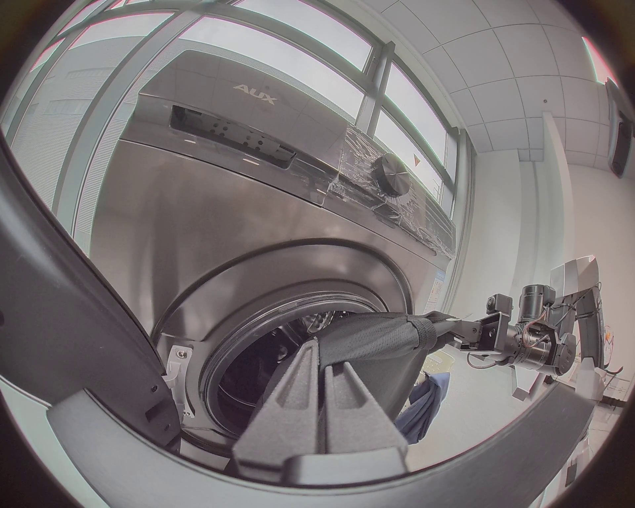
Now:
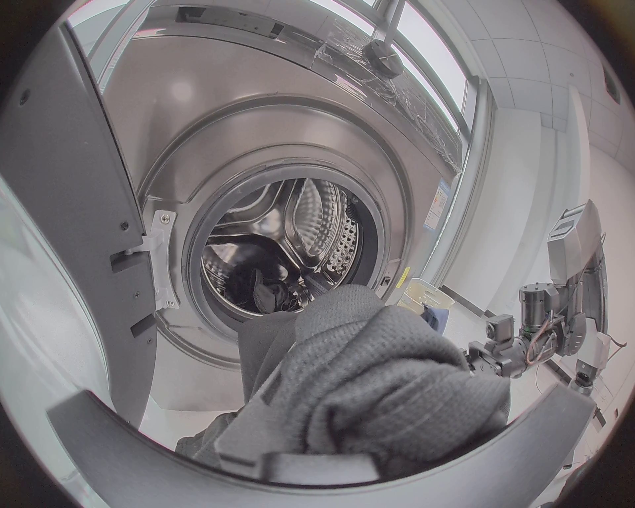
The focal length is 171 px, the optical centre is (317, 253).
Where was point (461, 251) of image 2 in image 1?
[457, 300]
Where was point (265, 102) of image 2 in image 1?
[278, 247]
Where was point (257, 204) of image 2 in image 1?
hidden
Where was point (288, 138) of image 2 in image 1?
[301, 277]
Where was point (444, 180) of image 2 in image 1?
[440, 270]
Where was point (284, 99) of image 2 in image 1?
[298, 242]
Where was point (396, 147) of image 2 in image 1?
[399, 262]
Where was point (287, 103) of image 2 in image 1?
[301, 244]
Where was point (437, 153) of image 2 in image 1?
[434, 251]
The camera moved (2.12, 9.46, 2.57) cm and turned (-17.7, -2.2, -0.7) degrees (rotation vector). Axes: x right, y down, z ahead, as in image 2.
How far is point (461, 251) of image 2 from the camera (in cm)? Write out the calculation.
In image 1: (457, 300)
Lens distortion: too large to triangulate
Depth ≈ 180.4 cm
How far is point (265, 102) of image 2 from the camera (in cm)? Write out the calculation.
In image 1: (278, 247)
Lens distortion: too large to triangulate
Depth ≈ 13.5 cm
